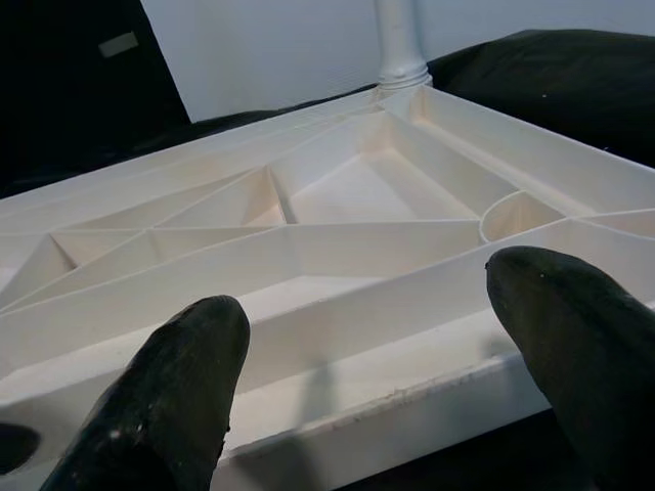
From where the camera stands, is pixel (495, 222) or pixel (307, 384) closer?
pixel (307, 384)
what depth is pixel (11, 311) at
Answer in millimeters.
202 mm
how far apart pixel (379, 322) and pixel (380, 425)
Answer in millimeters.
56 mm
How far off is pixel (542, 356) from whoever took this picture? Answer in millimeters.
81 mm
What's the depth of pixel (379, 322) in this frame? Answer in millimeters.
174 mm
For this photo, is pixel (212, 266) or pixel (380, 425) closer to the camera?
pixel (380, 425)
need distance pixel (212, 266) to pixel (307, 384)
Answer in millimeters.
82 mm
